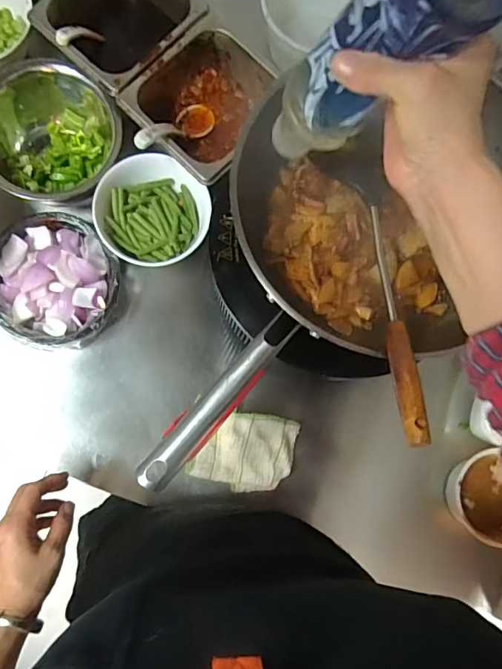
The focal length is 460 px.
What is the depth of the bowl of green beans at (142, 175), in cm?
58.1
